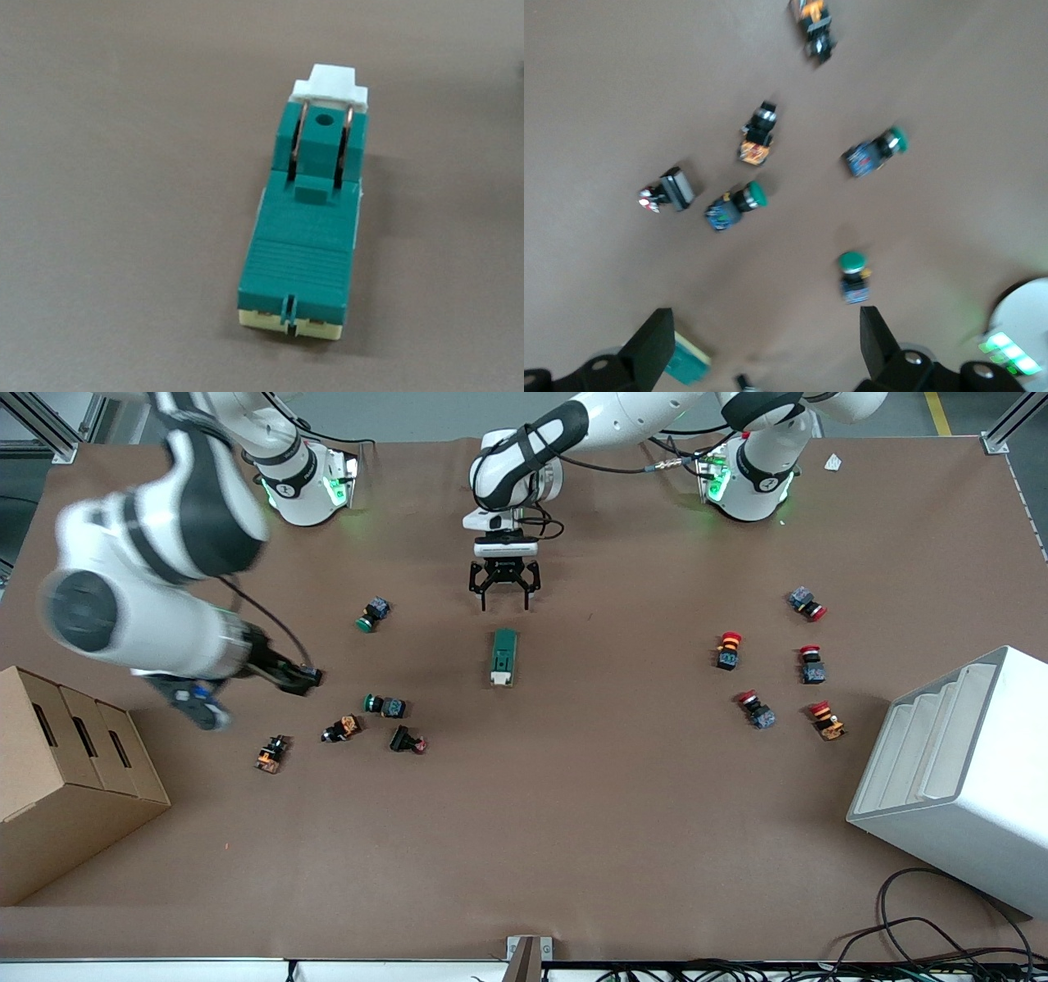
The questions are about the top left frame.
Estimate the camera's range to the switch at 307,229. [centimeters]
That's 18.8 cm.
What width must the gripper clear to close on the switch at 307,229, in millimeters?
My estimate is 44 mm.
